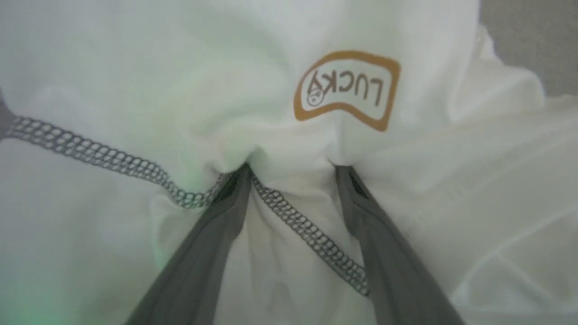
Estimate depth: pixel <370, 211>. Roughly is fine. 8 cm
